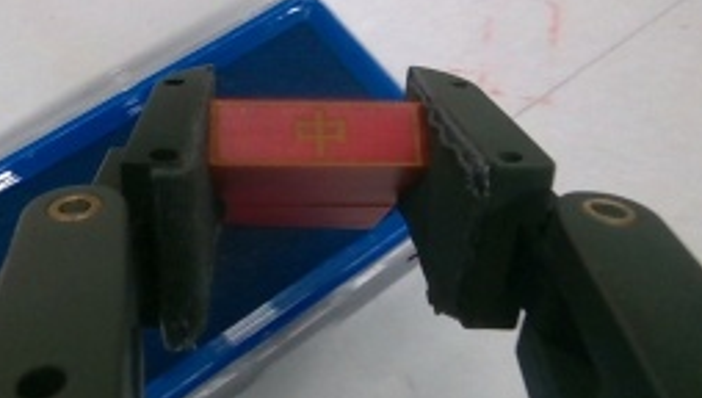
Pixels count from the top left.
Q: i need the depth for the point at (556, 333)
A: 3.2in.
Q: Please tell me the depth of the point at (413, 214) as seen from the camera.
A: 4.3in.
Q: Camera distance of the point at (114, 214)?
A: 2.9in.
